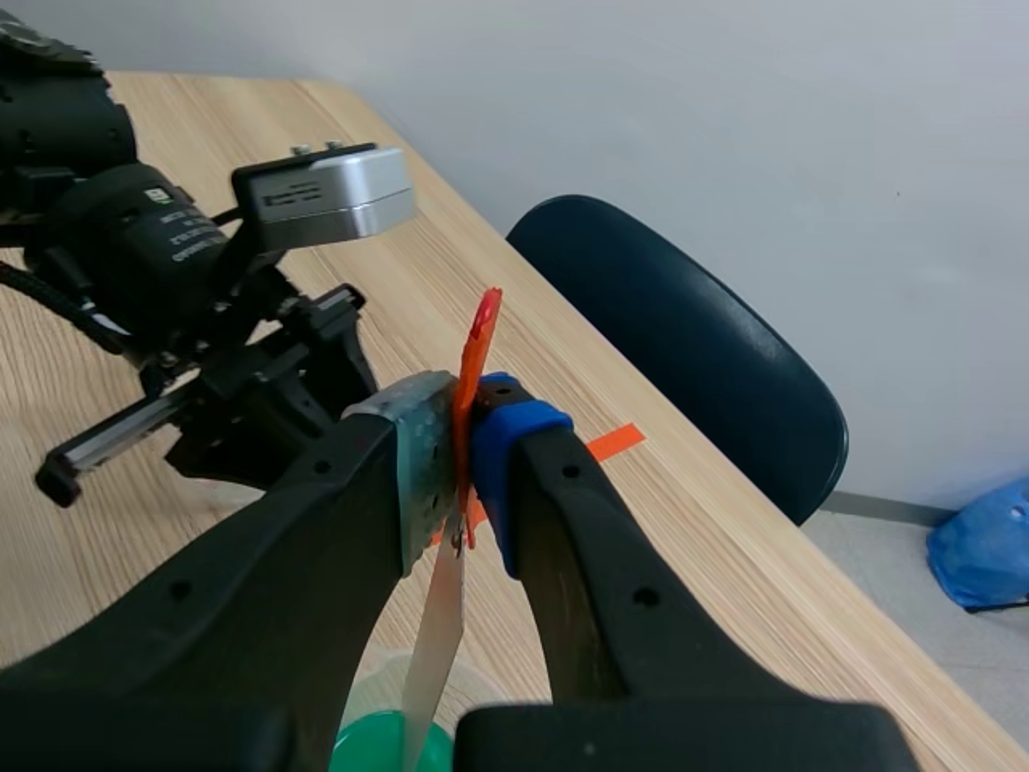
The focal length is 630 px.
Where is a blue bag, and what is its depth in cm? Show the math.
Location: (981, 547)
Endpoints: (978, 500), (978, 605)
Apparent size = 605 - 500 = 105 px
True size ≈ 27.5 cm
Depth = focal length * true size / apparent size = 630 * 27.5 / 105 = 165.0 cm
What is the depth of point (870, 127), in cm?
95.2
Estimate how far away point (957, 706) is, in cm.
47.0
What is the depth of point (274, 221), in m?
0.21
